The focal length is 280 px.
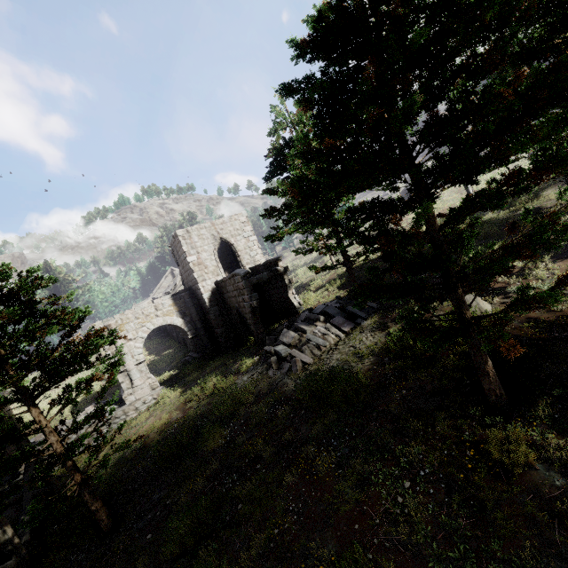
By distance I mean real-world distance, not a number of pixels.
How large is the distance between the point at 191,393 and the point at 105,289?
4604cm

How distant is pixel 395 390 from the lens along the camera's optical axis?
26.2ft

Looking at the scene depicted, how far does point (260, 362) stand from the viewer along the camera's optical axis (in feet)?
49.4

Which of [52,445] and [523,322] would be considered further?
[52,445]

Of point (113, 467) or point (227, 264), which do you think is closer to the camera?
point (113, 467)

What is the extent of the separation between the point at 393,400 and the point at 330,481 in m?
2.67

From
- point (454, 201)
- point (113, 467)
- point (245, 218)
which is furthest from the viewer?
point (454, 201)

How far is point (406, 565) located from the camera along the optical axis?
4.46 metres

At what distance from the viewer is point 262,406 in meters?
10.6

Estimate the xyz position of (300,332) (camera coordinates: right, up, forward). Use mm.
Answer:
(835, -2459, 14438)

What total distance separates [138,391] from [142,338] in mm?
3715

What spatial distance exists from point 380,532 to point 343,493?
1.02m

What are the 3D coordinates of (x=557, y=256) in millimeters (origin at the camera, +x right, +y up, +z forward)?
(10680, 1056, 11078)

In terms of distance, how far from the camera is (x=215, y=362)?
19766 millimetres

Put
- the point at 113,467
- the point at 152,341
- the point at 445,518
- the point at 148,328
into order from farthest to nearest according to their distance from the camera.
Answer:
the point at 152,341, the point at 148,328, the point at 113,467, the point at 445,518

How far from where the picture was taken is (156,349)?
3397 cm

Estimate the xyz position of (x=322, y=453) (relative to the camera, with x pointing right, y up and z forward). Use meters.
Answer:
(0.96, -4.21, 7.07)

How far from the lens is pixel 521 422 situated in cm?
554

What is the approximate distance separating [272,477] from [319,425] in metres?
1.78

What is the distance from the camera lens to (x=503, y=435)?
17.5ft

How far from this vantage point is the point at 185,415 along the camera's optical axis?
1504 centimetres

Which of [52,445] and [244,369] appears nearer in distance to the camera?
[52,445]

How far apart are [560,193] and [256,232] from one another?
199ft
